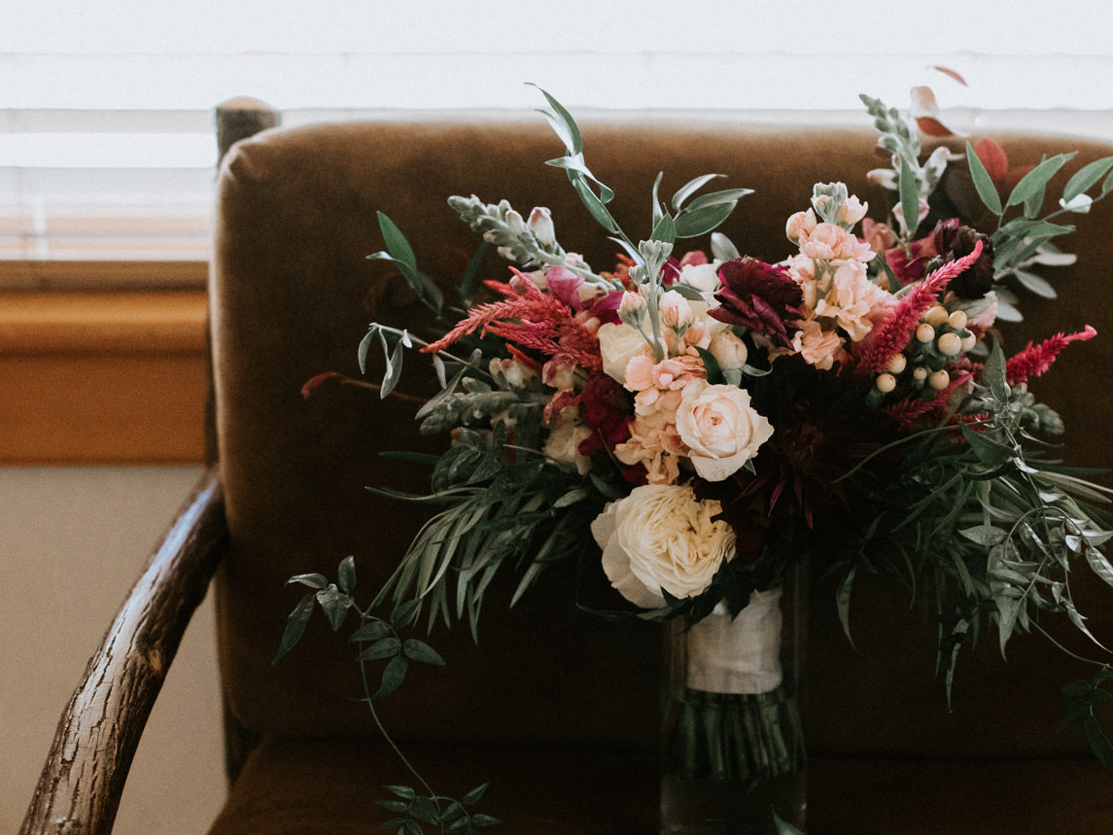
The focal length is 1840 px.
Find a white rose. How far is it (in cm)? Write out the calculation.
Location: (662, 543)
Endpoints: (597, 543), (732, 539)
Apparent span = sqrt((732 - 597)^2 + (543 - 539)^2) = 135 px
Actual span ≈ 6.6 cm
Distance = focal length * actual span / apparent span = 1840 * 6.6 / 135 = 90.0 cm
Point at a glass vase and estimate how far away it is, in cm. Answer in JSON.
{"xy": [737, 720], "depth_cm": 102.0}
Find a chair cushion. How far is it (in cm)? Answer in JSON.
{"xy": [555, 645], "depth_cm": 116.4}
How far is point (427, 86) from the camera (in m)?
1.337
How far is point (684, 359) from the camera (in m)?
0.872
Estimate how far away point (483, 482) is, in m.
0.986
